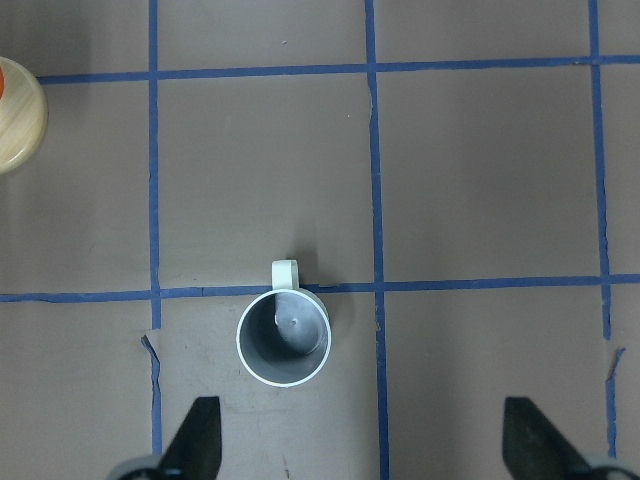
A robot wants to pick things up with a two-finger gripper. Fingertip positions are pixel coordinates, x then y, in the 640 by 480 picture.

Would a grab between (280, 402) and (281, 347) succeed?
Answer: Yes

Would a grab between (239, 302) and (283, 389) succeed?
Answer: Yes

